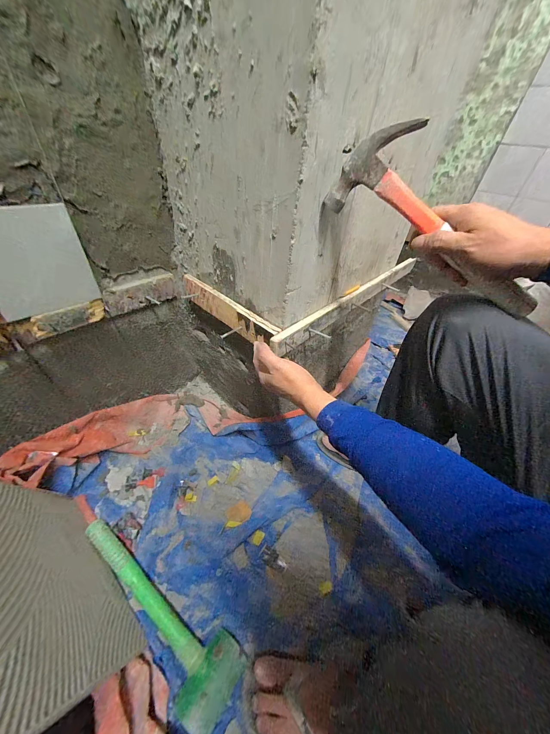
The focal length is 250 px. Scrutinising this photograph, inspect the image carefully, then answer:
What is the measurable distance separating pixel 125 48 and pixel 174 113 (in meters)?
0.091

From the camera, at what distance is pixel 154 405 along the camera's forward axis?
0.700 meters

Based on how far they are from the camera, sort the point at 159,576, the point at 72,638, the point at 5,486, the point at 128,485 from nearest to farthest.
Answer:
the point at 72,638 < the point at 5,486 < the point at 159,576 < the point at 128,485

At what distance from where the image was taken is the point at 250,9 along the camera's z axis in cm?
25.2

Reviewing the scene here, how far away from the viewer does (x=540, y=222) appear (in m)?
1.050

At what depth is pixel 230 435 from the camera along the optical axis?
67.9 cm

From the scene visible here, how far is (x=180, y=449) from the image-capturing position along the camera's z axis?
0.651 m

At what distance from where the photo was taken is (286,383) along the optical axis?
14.20 inches

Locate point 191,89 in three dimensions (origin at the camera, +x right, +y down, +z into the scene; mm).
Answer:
(-115, -380, 343)

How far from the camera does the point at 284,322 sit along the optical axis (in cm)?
43.3

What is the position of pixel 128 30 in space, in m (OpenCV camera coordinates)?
(-0.206, -0.471, 0.350)

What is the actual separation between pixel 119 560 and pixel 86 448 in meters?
0.231

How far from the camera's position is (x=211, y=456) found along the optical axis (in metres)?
0.653

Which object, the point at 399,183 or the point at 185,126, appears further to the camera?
the point at 185,126

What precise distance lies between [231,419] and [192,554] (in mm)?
305

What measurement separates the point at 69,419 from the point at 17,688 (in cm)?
45.8

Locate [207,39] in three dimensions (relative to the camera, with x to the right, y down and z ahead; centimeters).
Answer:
(-8.0, -38.7, 29.6)

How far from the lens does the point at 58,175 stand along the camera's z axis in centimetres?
36.4

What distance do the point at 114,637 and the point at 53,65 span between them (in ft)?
2.489

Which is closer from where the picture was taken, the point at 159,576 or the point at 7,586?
the point at 7,586

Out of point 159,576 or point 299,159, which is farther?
point 159,576

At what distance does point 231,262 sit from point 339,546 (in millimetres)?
618

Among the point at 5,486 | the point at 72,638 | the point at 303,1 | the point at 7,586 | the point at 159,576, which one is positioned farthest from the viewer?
the point at 159,576
